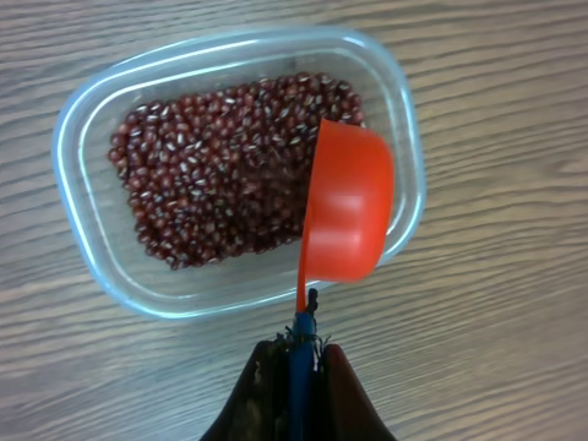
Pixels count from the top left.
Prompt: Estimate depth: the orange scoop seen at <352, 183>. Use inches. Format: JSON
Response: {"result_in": 5.7}

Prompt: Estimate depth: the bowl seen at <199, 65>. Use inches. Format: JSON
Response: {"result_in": 6.6}

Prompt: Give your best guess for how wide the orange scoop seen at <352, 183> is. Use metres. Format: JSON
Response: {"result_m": 0.031}

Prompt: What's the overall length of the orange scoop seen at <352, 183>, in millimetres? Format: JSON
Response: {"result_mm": 61}

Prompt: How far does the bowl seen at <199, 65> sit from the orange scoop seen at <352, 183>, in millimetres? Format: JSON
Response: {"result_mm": 84}

